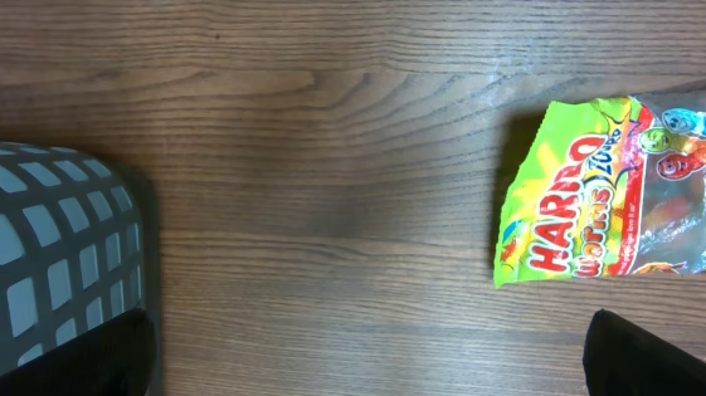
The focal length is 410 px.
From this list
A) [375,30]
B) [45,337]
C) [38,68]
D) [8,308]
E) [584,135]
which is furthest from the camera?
[38,68]

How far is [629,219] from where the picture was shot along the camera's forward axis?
258mm

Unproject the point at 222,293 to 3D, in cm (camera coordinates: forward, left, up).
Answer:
(33.6, 10.6, -7.7)

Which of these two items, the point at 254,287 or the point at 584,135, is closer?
the point at 584,135

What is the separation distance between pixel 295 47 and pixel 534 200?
0.20 metres

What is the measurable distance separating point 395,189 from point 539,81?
0.12 m

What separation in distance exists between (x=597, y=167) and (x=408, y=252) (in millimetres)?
141

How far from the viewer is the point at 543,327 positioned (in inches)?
12.28

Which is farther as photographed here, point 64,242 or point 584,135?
point 584,135

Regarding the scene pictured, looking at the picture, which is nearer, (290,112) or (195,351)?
(290,112)

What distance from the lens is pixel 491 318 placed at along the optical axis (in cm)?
31.5

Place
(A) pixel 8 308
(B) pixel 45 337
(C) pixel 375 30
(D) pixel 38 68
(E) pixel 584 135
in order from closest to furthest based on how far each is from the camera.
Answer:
(A) pixel 8 308 → (B) pixel 45 337 → (E) pixel 584 135 → (C) pixel 375 30 → (D) pixel 38 68

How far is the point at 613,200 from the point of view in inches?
10.28

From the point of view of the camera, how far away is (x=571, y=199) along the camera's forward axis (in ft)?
0.87

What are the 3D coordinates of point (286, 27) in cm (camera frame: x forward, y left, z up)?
(28.2, 4.6, 11.9)

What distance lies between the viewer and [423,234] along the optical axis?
0.30 metres

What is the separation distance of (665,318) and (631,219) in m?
0.10

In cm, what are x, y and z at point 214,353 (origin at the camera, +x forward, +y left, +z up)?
(35.0, 11.7, -13.2)

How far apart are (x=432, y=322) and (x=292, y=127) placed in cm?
18.4

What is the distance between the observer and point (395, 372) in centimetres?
33.5

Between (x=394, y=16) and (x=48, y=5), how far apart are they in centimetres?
25.2

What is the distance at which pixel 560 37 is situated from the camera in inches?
10.37

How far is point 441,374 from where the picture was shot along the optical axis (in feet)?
1.08
